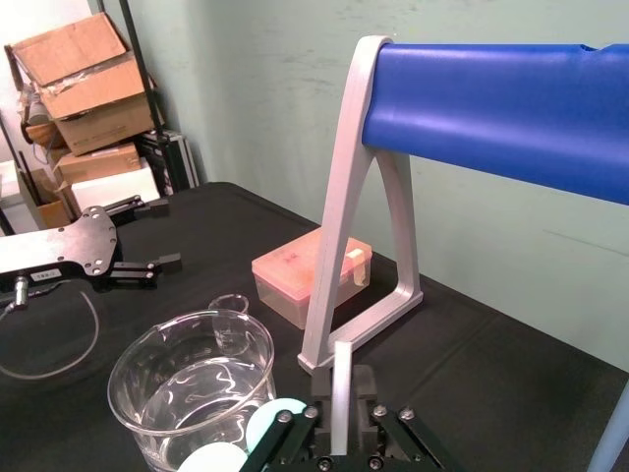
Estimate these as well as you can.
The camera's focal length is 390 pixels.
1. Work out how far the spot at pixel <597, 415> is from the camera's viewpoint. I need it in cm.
30.6 centimeters
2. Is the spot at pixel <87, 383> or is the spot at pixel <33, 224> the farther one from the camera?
the spot at pixel <33, 224>
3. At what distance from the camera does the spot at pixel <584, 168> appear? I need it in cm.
18.8 centimeters
